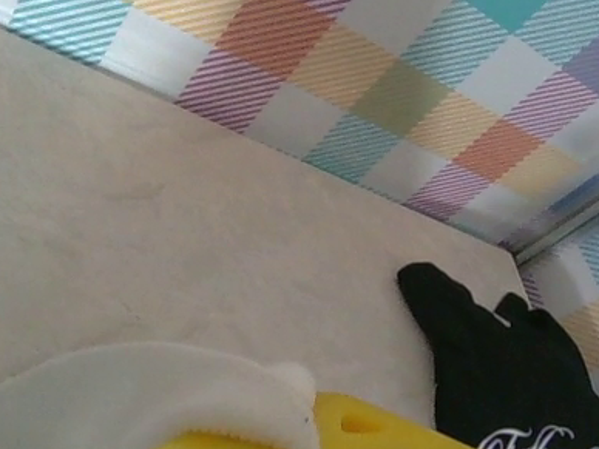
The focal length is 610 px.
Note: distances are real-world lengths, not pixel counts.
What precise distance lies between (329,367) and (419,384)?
117 mm

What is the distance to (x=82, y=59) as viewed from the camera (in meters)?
0.589

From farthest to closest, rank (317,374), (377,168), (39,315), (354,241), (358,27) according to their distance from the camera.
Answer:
1. (377,168)
2. (354,241)
3. (358,27)
4. (317,374)
5. (39,315)

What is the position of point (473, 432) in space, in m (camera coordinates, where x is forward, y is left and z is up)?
(0.576, -0.164, -0.196)

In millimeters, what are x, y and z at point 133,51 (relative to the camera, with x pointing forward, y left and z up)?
(591, 163, 171)

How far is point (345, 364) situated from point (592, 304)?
471 mm

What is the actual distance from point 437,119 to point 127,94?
1.168ft

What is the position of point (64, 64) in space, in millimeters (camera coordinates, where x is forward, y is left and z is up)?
(569, 223, 153)

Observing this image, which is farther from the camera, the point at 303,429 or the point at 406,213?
the point at 406,213

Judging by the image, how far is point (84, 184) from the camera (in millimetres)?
505

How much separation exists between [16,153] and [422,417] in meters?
0.438

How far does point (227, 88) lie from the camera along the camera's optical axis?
2.103 ft

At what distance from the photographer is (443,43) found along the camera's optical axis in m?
0.631

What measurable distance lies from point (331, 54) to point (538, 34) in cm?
22.4

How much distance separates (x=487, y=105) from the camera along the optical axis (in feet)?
2.330

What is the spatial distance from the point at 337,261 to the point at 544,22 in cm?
33.3

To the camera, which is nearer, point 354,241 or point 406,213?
point 354,241

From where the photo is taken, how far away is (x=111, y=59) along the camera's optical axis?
0.595 meters

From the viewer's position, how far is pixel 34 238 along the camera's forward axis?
45.0 cm

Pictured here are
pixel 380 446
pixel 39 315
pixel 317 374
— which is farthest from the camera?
pixel 317 374

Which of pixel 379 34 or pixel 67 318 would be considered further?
pixel 379 34

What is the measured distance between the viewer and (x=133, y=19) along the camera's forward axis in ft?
1.849

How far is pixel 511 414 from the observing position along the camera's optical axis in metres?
0.600
